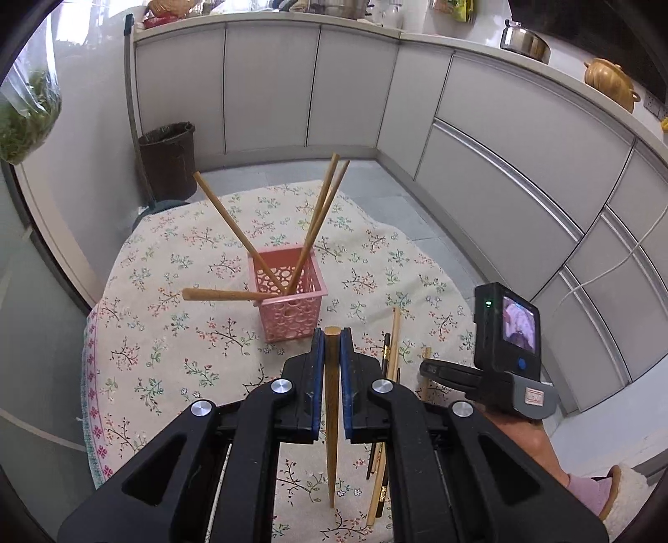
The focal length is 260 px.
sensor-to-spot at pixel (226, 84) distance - 80.7 cm
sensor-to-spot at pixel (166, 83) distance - 67.7 cm
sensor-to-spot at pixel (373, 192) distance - 113.4 cm
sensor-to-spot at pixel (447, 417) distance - 6.4 cm
